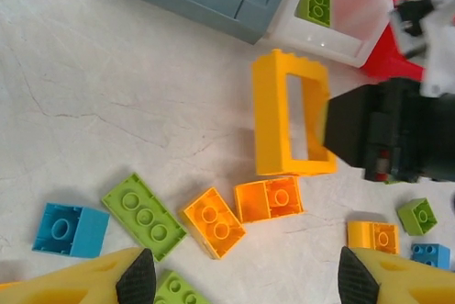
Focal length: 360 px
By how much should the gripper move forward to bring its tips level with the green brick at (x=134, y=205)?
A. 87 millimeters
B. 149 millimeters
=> B
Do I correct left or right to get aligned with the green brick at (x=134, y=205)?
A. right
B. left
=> B
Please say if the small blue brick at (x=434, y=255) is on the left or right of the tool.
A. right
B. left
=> A
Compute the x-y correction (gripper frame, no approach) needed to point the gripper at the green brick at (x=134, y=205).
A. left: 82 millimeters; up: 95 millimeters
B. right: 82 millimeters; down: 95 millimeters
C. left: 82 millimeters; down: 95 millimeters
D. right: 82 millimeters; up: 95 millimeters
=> C
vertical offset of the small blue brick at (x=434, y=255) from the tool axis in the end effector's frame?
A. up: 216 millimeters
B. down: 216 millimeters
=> B
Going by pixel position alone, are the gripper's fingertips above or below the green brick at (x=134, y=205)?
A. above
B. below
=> B
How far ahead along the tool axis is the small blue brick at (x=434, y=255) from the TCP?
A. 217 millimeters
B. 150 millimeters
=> A
